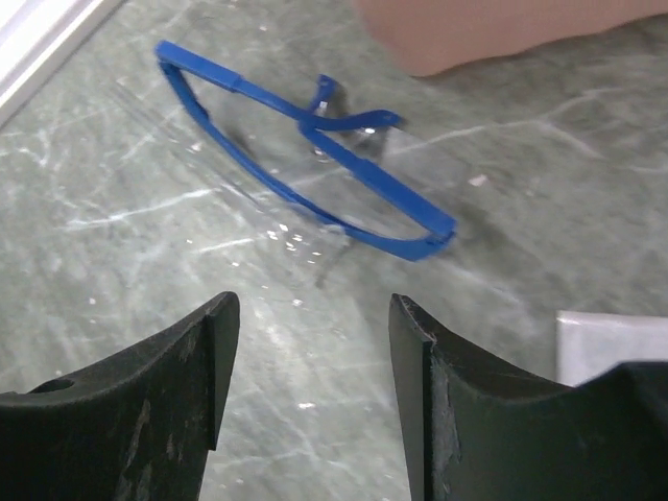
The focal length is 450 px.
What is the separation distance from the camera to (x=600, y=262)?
0.180 meters

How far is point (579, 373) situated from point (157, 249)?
0.675ft

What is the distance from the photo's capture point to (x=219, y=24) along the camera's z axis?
244mm

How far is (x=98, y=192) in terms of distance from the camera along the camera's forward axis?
255 millimetres

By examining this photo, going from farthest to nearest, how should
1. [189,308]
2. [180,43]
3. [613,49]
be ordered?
[180,43] > [189,308] > [613,49]

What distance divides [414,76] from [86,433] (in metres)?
0.197

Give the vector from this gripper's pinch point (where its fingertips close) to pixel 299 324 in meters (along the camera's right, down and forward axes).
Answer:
(-0.010, 0.016, 0.063)

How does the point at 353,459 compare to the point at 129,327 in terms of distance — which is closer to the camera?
the point at 353,459

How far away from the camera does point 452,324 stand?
193 mm

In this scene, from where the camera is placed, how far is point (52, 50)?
0.265 meters

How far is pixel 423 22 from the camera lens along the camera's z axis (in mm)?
153

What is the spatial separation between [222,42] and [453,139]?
13.5 centimetres

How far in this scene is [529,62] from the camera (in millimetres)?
196

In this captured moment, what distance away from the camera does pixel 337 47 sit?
222 mm

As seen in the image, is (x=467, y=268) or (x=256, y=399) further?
(x=256, y=399)

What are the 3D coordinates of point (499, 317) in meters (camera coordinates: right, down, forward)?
(0.069, 0.028, 0.188)

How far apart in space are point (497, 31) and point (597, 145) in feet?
0.208

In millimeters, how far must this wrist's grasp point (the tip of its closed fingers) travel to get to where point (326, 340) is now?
63

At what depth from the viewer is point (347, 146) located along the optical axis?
216 millimetres

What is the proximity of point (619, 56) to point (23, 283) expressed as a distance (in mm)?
326

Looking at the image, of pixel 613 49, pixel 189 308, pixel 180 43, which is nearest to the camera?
pixel 613 49

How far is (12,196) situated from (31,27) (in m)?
0.101

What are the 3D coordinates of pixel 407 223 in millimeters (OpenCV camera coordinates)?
(33, -12, 204)

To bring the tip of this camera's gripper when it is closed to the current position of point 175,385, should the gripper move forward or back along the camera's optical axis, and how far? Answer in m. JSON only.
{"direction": "back", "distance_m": 0.057}

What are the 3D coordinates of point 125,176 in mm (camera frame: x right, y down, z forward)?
(-116, -41, 250)

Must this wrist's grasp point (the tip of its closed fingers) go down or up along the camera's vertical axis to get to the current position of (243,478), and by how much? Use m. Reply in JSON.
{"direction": "down", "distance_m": 0.089}

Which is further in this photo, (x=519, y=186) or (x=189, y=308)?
(x=189, y=308)
